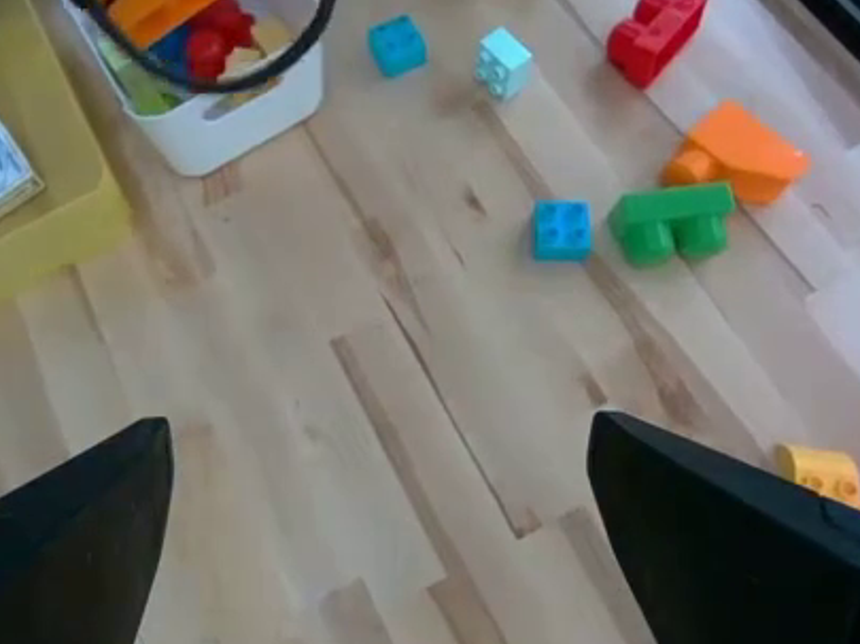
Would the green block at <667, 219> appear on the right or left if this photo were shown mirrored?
left
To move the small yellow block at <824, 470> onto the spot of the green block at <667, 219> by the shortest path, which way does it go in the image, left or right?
left
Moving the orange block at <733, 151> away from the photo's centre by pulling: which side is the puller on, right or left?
right
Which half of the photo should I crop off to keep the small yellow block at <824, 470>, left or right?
left
